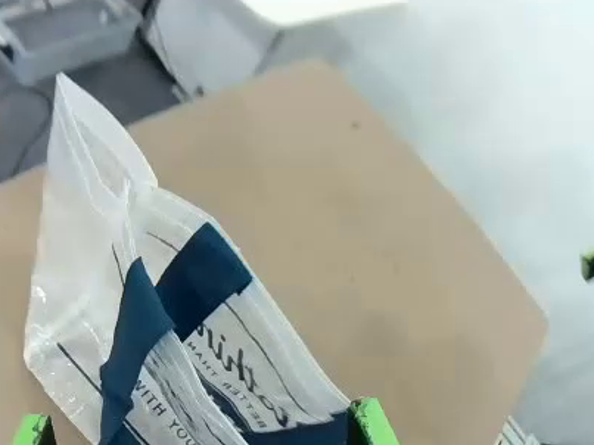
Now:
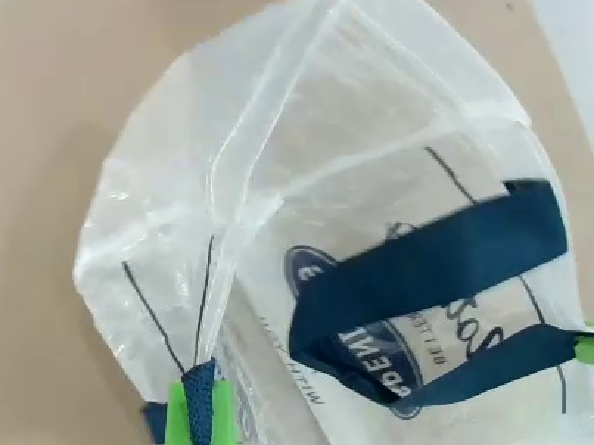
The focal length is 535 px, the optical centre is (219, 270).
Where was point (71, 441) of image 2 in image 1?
out of view
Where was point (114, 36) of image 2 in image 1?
out of view
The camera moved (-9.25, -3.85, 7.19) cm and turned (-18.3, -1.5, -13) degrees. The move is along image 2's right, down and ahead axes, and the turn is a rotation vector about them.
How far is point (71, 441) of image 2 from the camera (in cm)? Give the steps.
Same point in image 1: out of view, so can't triangulate
Depth ~ 34.2 cm
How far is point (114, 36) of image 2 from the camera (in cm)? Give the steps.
Same point in image 1: out of view, so can't triangulate
Depth ~ 37.5 cm
